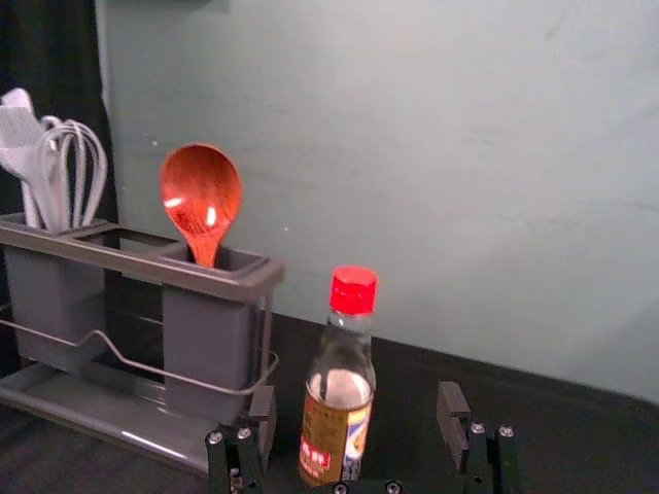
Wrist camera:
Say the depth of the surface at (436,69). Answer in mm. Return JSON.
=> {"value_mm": 721}
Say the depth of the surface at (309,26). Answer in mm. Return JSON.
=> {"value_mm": 754}
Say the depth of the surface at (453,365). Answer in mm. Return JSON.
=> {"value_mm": 497}
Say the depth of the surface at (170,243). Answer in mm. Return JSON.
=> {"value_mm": 324}
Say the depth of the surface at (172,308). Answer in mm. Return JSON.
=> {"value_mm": 283}
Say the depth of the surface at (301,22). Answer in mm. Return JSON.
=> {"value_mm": 756}
